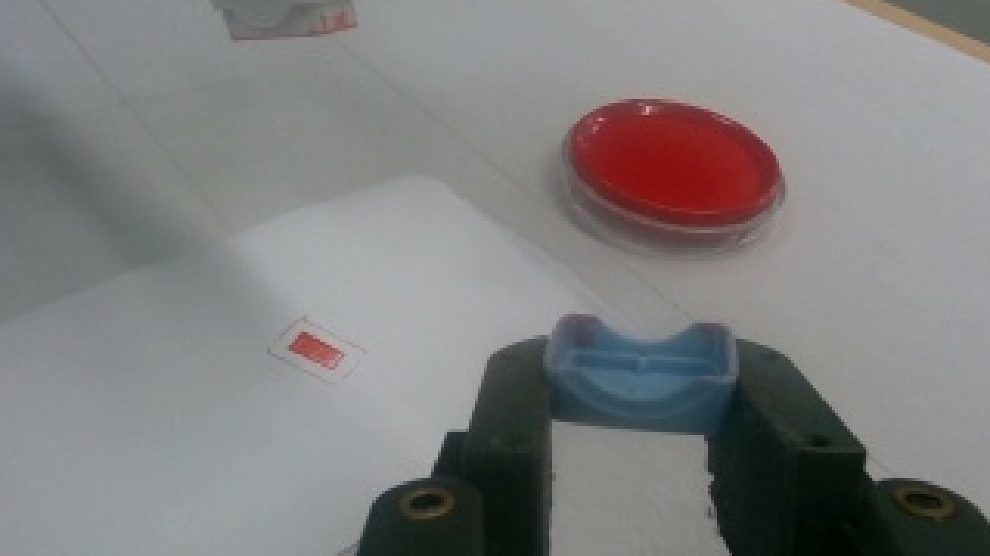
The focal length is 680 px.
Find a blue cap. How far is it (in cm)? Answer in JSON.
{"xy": [637, 374], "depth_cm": 8.0}
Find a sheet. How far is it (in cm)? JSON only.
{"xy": [150, 451], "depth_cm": 15.1}
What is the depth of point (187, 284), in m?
0.186
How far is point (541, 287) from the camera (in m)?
0.203
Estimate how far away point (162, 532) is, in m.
0.139
